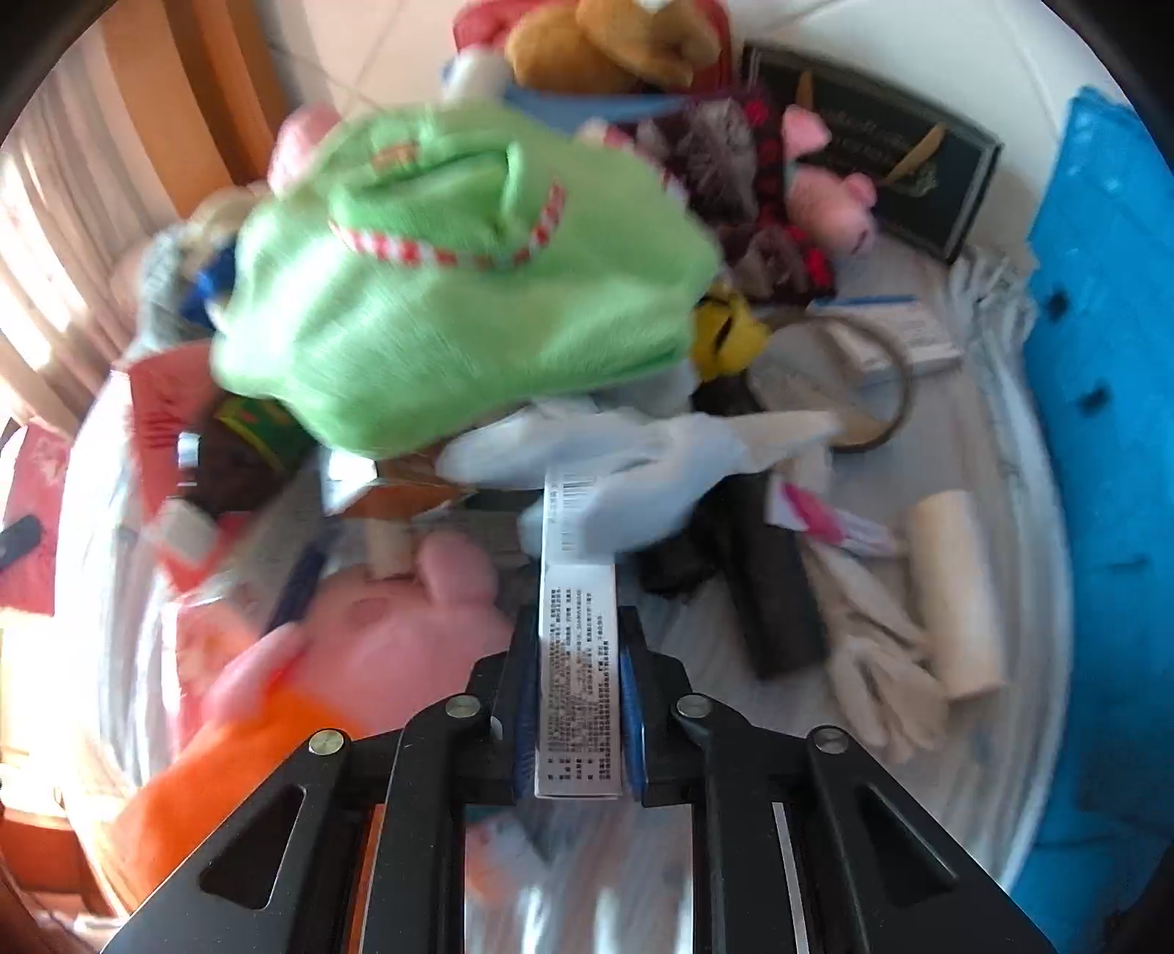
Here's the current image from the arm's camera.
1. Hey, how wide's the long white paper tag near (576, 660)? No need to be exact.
19mm
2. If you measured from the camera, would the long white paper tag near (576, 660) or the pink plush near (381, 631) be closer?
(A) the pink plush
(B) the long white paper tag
B
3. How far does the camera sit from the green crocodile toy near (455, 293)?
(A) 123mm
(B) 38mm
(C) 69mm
A
